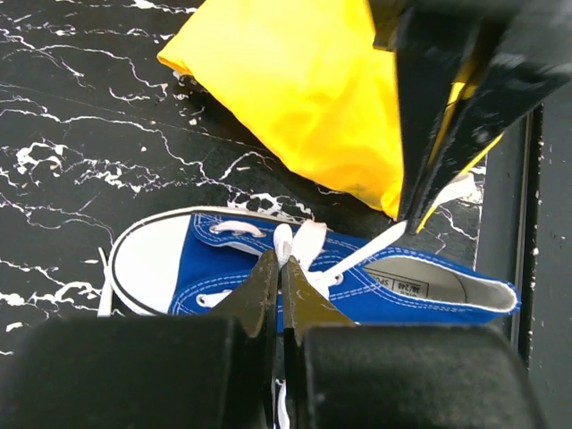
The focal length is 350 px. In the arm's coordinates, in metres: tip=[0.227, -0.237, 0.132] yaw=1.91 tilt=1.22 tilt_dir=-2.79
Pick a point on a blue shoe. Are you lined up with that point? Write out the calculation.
Blue shoe: at (180, 259)
Where the gripper would land if lowered straight down: (285, 298)
Error right in the image ≈ -0.069 m
Error up in the image ≈ 0.018 m
Image right, in the arm's axes = (cos(yaw), sin(yaw)) = (cos(1.91), sin(1.91)) = (-0.333, 0.943)
Image up, in the arm's axes = (-sin(yaw), cos(yaw)) = (-0.943, -0.333)
Move = error right × image right + error up × image up = -0.069 × (-0.333, 0.943) + 0.018 × (-0.943, -0.333) = (0.006, -0.071) m
Goal = tip + move = (0.227, -0.237) + (0.006, -0.071) = (0.233, -0.308) m
Length of the move = √(0.006² + (-0.071)²) = 0.071 m
Lined up (within 0.02 m)? 0.071 ≥ 0.02, so no
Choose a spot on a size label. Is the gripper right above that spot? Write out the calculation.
Size label: at (406, 286)
Where the gripper would land if lowered straight down: (285, 298)
Error right in the image ≈ 0.085 m
Error up in the image ≈ 0.007 m
Image right, in the arm's axes = (cos(yaw), sin(yaw)) = (cos(1.91), sin(1.91)) = (-0.333, 0.943)
Image up, in the arm's axes = (-sin(yaw), cos(yaw)) = (-0.943, -0.333)
Move = error right × image right + error up × image up = 0.085 × (-0.333, 0.943) + 0.007 × (-0.943, -0.333) = (-0.035, 0.078) m
Goal = tip + move = (0.227, -0.237) + (-0.035, 0.078) = (0.192, -0.159) m
Length of the move = √((-0.035)² + 0.078²) = 0.085 m
Lined up (within 0.02 m)? 0.085 ≥ 0.02, so no
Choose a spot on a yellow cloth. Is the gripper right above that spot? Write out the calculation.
Yellow cloth: at (295, 66)
Where the gripper would land if lowered straight down: (285, 298)
Error right in the image ≈ 0.004 m
Error up in the image ≈ 0.184 m
Image right, in the arm's axes = (cos(yaw), sin(yaw)) = (cos(1.91), sin(1.91)) = (-0.333, 0.943)
Image up, in the arm's axes = (-sin(yaw), cos(yaw)) = (-0.943, -0.333)
Move = error right × image right + error up × image up = 0.004 × (-0.333, 0.943) + 0.184 × (-0.943, -0.333) = (-0.175, -0.058) m
Goal = tip + move = (0.227, -0.237) + (-0.175, -0.058) = (0.052, -0.295) m
Length of the move = √((-0.175)² + (-0.058)²) = 0.184 m
Lined up (within 0.02 m)? 0.184 ≥ 0.02, so no
